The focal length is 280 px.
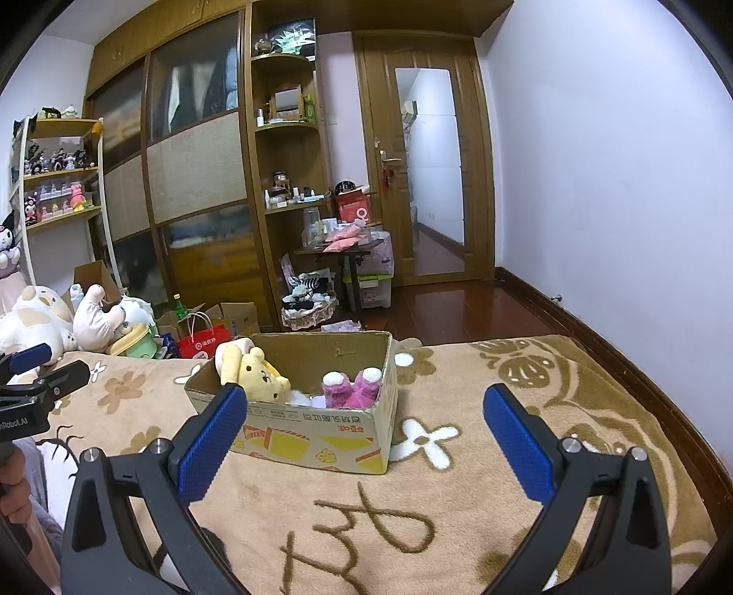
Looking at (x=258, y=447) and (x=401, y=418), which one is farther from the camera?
(x=401, y=418)

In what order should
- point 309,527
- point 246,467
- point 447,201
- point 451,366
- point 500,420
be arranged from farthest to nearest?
point 447,201 > point 451,366 > point 246,467 > point 309,527 > point 500,420

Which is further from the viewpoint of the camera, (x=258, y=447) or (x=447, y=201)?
(x=447, y=201)

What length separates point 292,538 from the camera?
0.205m

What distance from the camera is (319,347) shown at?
1.276 feet

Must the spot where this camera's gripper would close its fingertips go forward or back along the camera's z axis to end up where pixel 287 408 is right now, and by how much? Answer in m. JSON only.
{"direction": "forward", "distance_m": 0.122}

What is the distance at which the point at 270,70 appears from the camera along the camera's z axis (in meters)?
1.089

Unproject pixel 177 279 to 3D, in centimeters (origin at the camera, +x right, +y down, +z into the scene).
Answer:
(-115.0, -14.9, 145.7)

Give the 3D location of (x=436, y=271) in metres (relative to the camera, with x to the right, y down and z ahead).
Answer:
(0.541, -0.252, 2.106)

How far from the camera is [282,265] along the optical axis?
1.497m

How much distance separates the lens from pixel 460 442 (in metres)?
0.296

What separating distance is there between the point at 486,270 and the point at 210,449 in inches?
88.05

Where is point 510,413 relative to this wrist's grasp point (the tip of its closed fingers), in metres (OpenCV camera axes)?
(0.048, 0.001, -0.047)

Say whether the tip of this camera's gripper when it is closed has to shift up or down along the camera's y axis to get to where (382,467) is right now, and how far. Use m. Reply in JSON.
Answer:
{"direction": "down", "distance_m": 0.141}

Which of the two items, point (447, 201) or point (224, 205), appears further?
point (447, 201)

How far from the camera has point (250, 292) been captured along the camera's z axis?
4.861 ft

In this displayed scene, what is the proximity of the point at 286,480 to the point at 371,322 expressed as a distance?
4.460 ft

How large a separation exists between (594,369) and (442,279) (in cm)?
176.9

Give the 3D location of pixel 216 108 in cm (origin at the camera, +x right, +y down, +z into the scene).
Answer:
(-77.9, -102.2, 106.1)

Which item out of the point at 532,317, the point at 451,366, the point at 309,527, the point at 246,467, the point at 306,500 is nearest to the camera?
the point at 309,527

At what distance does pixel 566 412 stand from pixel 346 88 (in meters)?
2.078

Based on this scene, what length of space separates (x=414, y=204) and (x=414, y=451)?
1.867 m

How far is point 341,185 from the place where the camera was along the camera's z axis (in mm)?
1673

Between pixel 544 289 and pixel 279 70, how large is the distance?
6.625 ft

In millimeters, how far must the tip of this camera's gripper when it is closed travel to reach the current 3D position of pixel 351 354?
257

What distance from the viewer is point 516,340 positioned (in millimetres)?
488

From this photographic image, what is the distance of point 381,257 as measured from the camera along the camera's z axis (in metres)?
1.589
